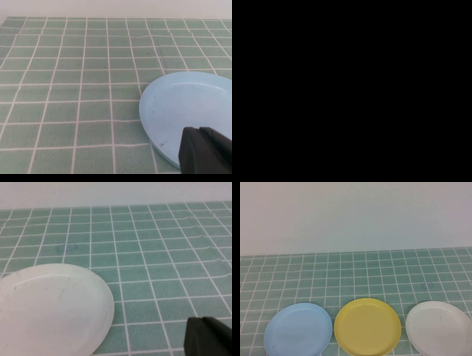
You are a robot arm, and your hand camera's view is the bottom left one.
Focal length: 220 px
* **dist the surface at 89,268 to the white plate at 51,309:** 0.10m
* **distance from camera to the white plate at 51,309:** 0.31m
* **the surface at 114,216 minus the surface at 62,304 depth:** 0.19m
